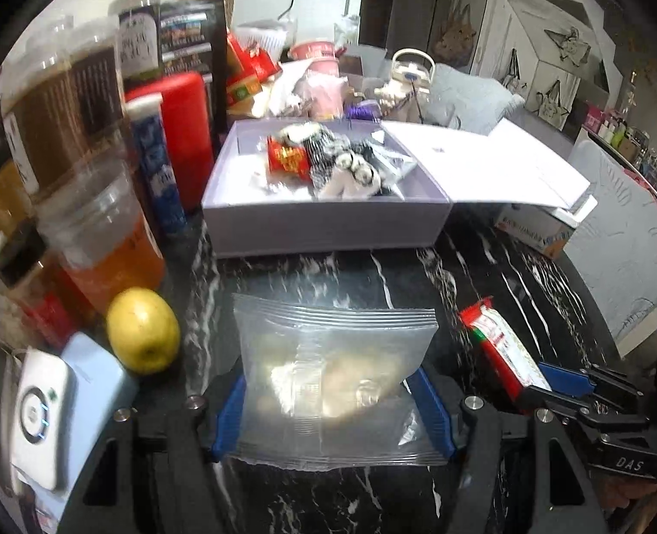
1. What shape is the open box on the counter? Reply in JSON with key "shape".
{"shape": "rectangular"}
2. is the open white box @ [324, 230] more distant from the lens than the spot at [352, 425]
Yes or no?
Yes.
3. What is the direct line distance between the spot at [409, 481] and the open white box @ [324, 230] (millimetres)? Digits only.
206
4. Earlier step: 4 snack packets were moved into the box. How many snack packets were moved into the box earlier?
4 snack packets were moved into the box.
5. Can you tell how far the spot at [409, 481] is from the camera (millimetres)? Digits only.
121
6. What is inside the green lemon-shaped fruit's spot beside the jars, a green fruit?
The fruit beside the jars is yellow, not green.
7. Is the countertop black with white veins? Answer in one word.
Yes
